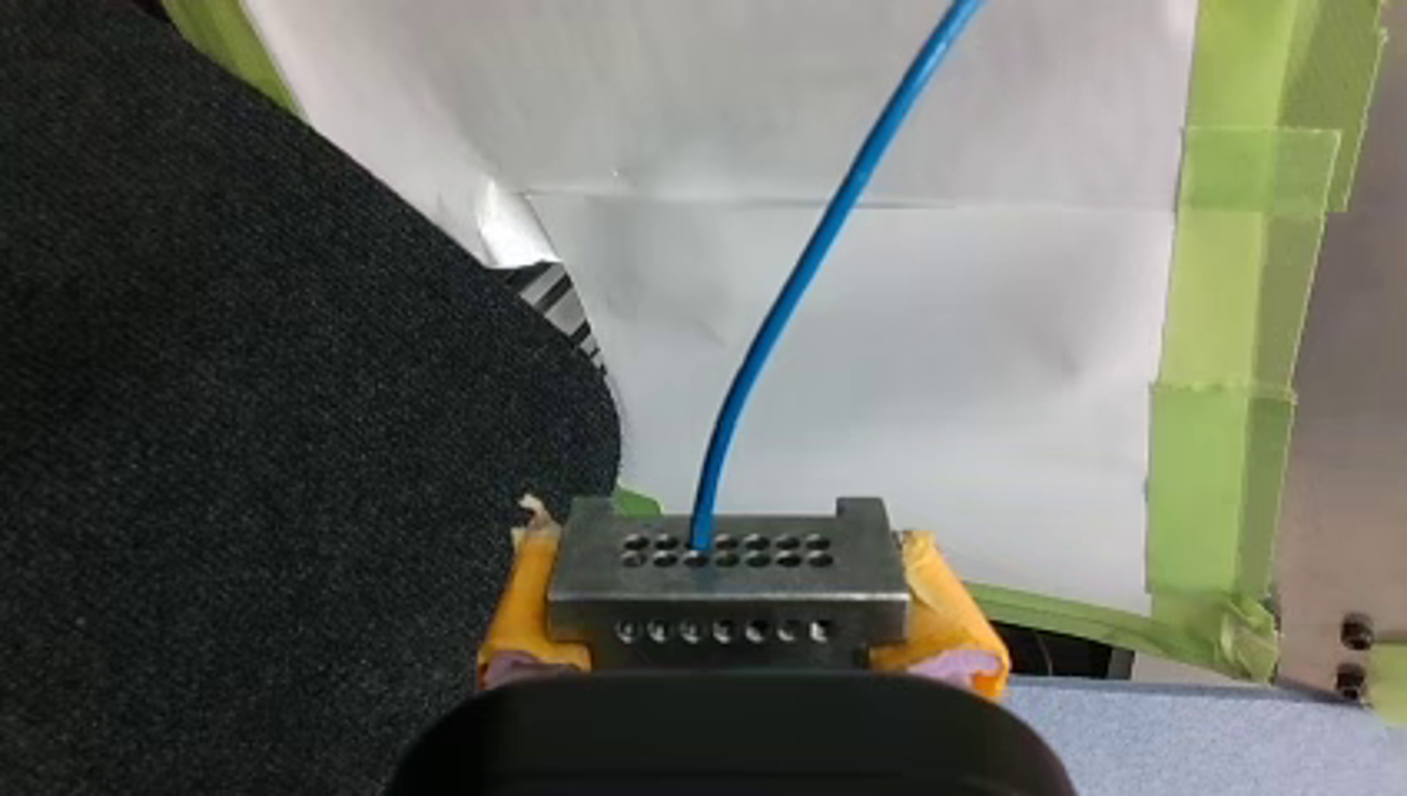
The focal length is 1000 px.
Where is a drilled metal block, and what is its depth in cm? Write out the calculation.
Location: (788, 598)
Opposite edges: (552, 583), (904, 583)
Apparent size = 904 - 552 = 352 px
True size ≈ 4.1 cm
Distance = focal length × true size / apparent size = 1000 × 4.1 / 352 = 11.6 cm
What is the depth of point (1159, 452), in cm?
35.7
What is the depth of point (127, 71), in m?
0.43
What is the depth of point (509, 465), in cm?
45.0
